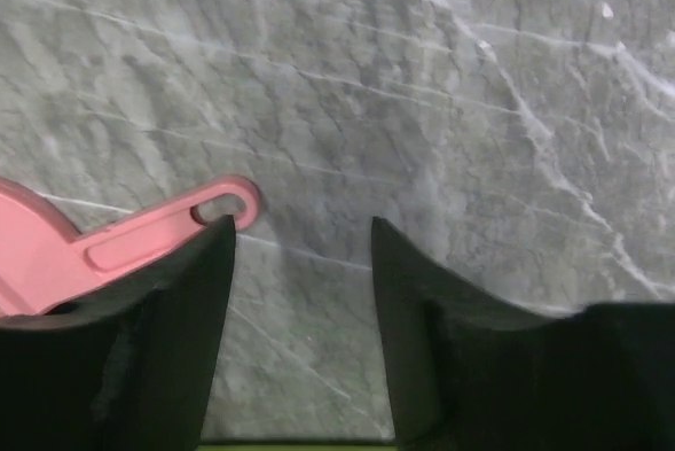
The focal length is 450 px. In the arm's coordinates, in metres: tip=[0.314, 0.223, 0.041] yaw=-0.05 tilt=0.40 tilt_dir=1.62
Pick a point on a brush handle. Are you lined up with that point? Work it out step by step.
Brush handle: at (161, 233)
Spot straight below the gripper: (306, 188)
Error right in the picture ≈ -0.058 m
Error up in the picture ≈ -0.019 m
Picture right, in the arm's axes = (cos(yaw), sin(yaw)) = (cos(-0.05), sin(-0.05)) = (0.999, -0.050)
Picture up, in the arm's axes = (-sin(yaw), cos(yaw)) = (0.050, 0.999)
Move = error right × picture right + error up × picture up = -0.058 × (0.999, -0.050) + (-0.019) × (0.050, 0.999) = (-0.059, -0.016) m
Target = tip + move = (0.314, 0.223) + (-0.059, -0.016) = (0.255, 0.207) m
Distance to move = √((-0.059)² + (-0.016)²) = 0.061 m
Lined up (within 0.02 m)? 0.061 ≥ 0.02, so no
